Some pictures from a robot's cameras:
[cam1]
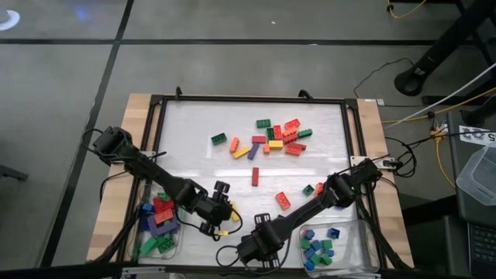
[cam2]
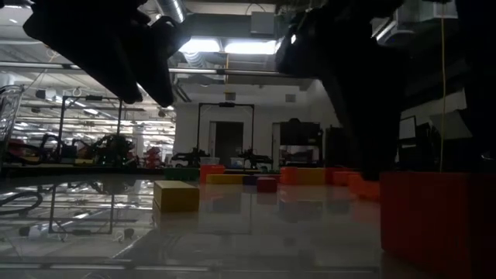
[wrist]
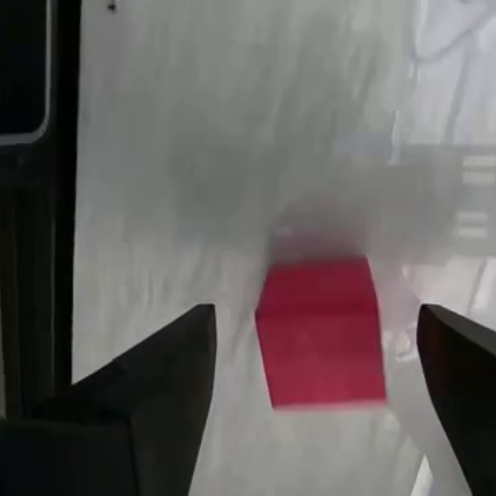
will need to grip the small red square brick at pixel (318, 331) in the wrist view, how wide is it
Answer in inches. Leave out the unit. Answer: 1
